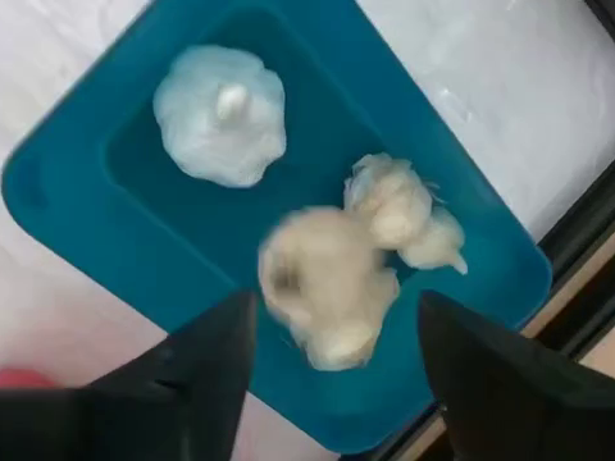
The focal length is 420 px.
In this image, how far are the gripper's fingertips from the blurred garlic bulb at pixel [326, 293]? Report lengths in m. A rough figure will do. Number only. 0.07
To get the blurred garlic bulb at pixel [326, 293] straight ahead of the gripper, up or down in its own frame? down
